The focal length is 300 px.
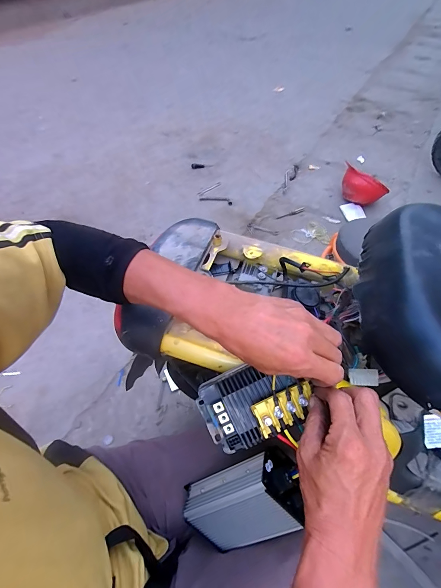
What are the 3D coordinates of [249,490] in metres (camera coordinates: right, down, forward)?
(0.036, 0.248, 0.382)

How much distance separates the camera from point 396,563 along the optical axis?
70.9cm

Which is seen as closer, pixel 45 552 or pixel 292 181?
pixel 45 552

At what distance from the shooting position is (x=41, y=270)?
322 millimetres

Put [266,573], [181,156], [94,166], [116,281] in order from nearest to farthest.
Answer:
[116,281]
[266,573]
[94,166]
[181,156]

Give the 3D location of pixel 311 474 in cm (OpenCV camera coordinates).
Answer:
(8.3, 16.4, 27.6)

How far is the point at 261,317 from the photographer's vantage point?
1.000 ft

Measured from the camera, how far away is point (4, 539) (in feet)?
0.713

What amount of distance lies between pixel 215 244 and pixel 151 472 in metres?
0.398

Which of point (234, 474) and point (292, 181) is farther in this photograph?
point (292, 181)

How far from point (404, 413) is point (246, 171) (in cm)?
155.4

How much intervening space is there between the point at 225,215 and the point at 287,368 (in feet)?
4.150

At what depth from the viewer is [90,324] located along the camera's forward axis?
1.048 m

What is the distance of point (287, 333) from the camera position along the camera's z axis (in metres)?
0.293

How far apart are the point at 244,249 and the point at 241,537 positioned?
435mm

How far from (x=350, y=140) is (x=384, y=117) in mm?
447

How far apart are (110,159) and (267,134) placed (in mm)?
992

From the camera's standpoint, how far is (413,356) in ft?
0.979

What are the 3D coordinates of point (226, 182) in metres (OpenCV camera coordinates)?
(0.034, -0.596, 1.623)

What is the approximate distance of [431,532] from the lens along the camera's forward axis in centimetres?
74.1

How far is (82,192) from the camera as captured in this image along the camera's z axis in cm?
156.5

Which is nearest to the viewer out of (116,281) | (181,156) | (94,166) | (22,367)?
(116,281)

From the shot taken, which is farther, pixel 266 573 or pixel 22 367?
pixel 22 367
